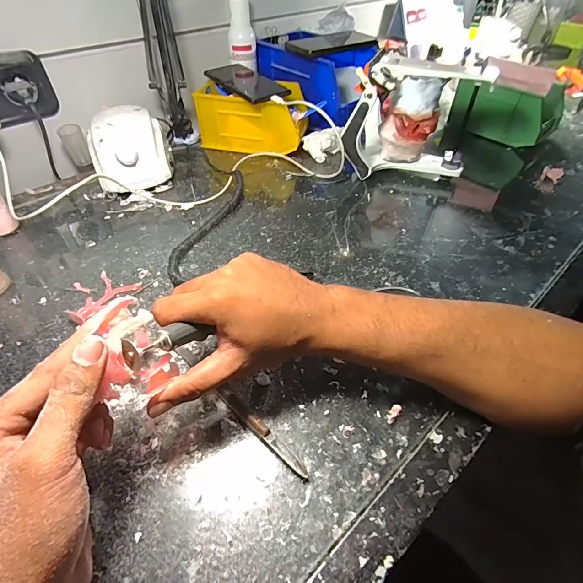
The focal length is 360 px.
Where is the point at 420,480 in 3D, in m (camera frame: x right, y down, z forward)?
(0.095, 0.139, 0.265)

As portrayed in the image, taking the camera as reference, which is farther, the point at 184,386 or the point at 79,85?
the point at 79,85

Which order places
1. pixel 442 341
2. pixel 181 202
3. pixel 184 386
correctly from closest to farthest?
1. pixel 184 386
2. pixel 442 341
3. pixel 181 202

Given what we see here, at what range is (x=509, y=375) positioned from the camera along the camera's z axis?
0.261 meters

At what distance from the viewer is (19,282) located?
0.397m

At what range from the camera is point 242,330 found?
245 mm

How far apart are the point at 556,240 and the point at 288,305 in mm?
403

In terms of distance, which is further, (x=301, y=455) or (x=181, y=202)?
(x=181, y=202)

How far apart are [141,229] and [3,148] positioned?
9.34 inches

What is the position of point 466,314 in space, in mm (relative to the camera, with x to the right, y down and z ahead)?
(133, 17, 274)

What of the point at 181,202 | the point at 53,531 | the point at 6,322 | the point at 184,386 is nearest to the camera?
the point at 53,531

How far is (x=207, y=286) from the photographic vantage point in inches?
9.81

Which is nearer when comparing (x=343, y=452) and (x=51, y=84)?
(x=343, y=452)

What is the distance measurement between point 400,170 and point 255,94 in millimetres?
344

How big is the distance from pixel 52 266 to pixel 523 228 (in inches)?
23.43

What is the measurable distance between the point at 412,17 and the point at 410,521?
1055mm

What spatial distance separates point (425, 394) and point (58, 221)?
0.492 metres

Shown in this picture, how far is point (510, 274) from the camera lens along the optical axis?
0.415m

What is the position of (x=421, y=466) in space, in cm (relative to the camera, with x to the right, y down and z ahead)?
(9.8, 13.3, 27.2)

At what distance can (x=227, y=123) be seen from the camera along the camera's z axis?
58.8cm

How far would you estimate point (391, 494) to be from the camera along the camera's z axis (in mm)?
258

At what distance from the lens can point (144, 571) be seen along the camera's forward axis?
0.225 meters

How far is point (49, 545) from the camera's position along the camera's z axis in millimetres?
154
